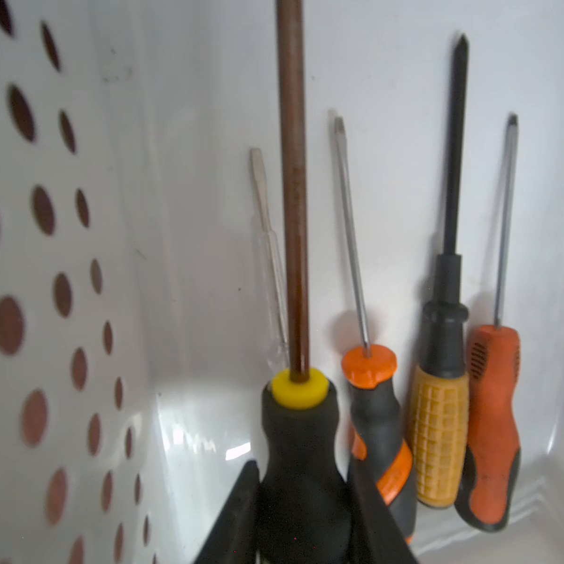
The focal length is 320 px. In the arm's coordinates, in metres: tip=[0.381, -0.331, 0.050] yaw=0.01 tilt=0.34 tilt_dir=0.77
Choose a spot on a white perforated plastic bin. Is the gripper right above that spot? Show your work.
White perforated plastic bin: at (7, 108)
Going straight down, the gripper lands at: (305, 470)
Offset right in the picture ≈ -0.054 m
Offset up in the picture ≈ 0.087 m
Picture right, in the arm's axes = (cos(yaw), sin(yaw)) = (cos(0.01), sin(0.01)) = (1.000, 0.010)
Picture up, in the arm's axes = (-sin(yaw), cos(yaw)) = (-0.010, 1.000)
Move = offset right · picture right + offset up · picture up = -0.054 · (1.000, 0.010) + 0.087 · (-0.010, 1.000) = (-0.055, 0.086) m
Target = tip + move = (0.381, -0.331) + (-0.055, 0.086) = (0.326, -0.245) m
Distance to move = √((-0.055)² + 0.086²) = 0.102 m
Lined up (within 0.02 m)? 0.102 ≥ 0.02, so no
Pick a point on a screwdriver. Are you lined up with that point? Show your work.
Screwdriver: at (493, 439)
Going straight down, the gripper lands at: (305, 470)
Offset right in the picture ≈ 0.088 m
Offset up in the picture ≈ -0.020 m, after correcting for the viewing angle (in raw pixels, the point is above the landing spot)
Picture right, in the arm's axes = (cos(yaw), sin(yaw)) = (cos(0.01), sin(0.01)) = (1.000, 0.010)
Picture up, in the arm's axes = (-sin(yaw), cos(yaw)) = (-0.010, 1.000)
Move = offset right · picture right + offset up · picture up = 0.088 · (1.000, 0.010) + (-0.020) · (-0.010, 1.000) = (0.088, -0.019) m
Target = tip + move = (0.381, -0.331) + (0.088, -0.019) = (0.469, -0.350) m
Distance to move = √(0.088² + (-0.019)²) = 0.090 m
Lined up (within 0.02 m)? 0.090 ≥ 0.02, so no
